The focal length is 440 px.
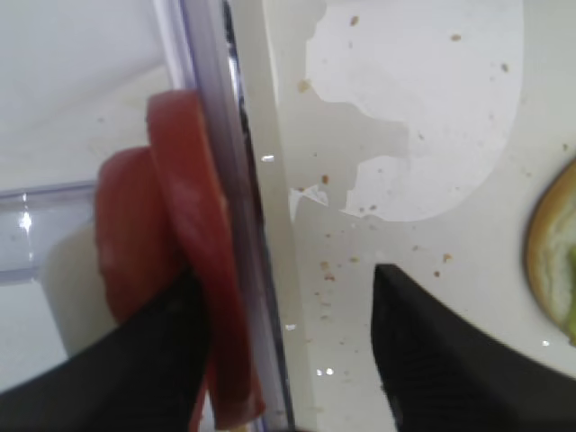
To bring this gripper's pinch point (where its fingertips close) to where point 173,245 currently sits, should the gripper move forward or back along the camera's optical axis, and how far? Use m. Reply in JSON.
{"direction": "back", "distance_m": 0.018}

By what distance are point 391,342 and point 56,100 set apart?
125 millimetres

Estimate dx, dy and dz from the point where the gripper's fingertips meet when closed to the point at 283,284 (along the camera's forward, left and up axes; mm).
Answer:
(49, 3, -6)

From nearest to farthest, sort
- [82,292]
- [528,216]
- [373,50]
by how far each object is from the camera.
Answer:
[82,292]
[373,50]
[528,216]

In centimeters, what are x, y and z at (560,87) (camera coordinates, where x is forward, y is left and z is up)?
(14.7, -8.9, 3.6)

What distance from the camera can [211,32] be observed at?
137 mm

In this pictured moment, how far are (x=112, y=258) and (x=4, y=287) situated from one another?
103mm

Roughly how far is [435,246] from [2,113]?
0.156 meters

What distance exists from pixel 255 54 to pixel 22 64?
2.87 inches

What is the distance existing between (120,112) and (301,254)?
0.080m

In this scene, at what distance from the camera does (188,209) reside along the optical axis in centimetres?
9.8

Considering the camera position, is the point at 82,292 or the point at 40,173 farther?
the point at 40,173

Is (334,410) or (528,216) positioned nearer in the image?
(528,216)

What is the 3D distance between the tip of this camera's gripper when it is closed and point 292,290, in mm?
51

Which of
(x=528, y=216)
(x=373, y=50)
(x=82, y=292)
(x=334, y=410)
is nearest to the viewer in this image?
(x=82, y=292)

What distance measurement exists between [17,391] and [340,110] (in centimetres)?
11.5

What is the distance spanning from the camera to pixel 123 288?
0.315ft

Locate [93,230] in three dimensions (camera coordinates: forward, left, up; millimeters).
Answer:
(101, 44, -8)

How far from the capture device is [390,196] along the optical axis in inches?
6.24

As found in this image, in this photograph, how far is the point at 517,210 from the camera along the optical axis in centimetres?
16.2

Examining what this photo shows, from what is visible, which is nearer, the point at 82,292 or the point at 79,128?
the point at 82,292

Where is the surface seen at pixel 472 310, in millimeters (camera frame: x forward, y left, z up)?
(177, -73, -46)

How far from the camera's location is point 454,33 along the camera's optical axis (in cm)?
13.9

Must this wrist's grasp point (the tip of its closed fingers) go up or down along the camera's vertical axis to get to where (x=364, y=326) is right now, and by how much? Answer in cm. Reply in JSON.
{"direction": "down", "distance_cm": 2.5}

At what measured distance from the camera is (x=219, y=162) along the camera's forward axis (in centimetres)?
15.0

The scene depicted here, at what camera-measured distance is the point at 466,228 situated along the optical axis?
0.538ft

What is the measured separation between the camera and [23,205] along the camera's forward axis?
0.156 metres
